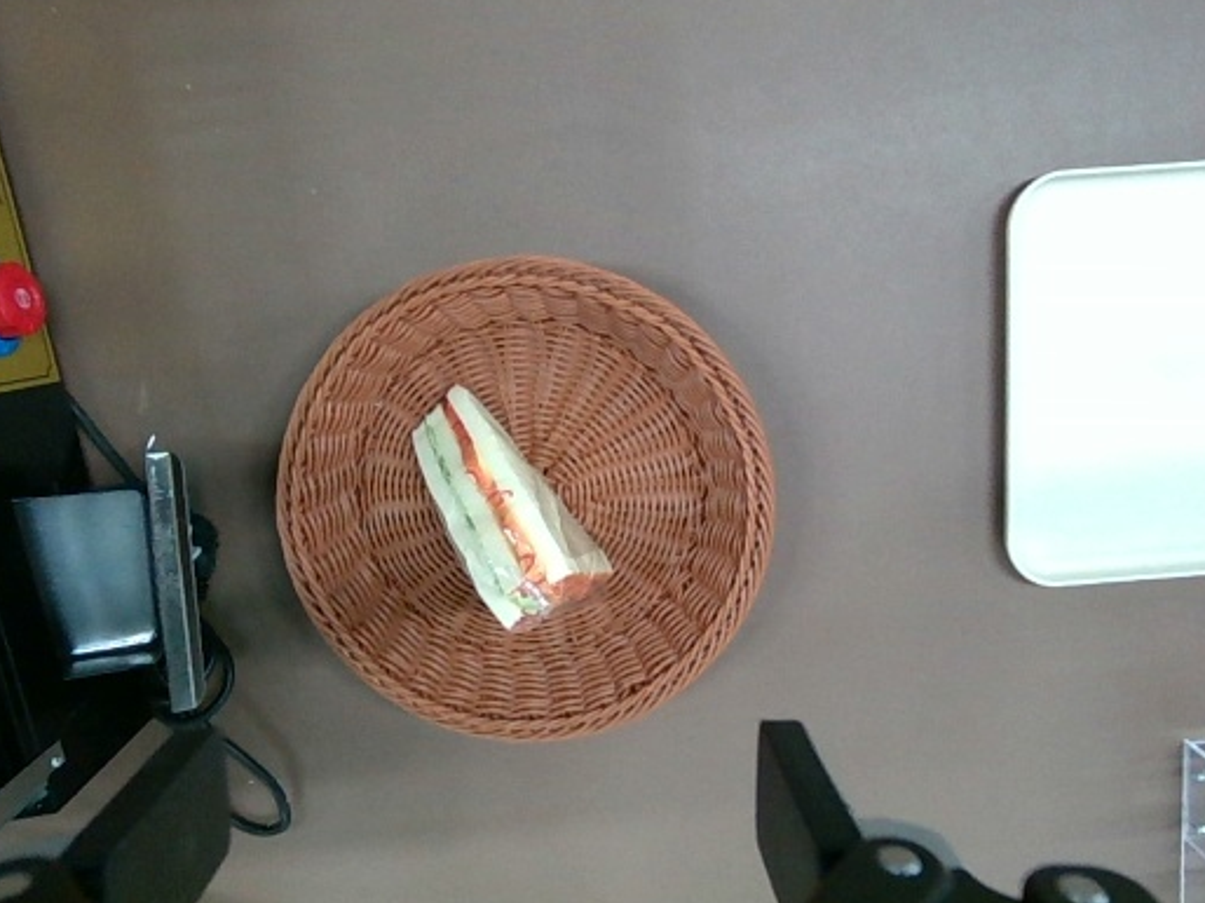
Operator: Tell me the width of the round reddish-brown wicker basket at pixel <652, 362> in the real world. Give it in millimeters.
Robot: 293 millimeters
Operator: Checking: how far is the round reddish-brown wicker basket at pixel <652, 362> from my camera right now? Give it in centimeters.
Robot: 55.6 centimeters
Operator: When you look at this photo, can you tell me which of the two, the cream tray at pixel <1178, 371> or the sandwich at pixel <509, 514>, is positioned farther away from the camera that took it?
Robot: the cream tray
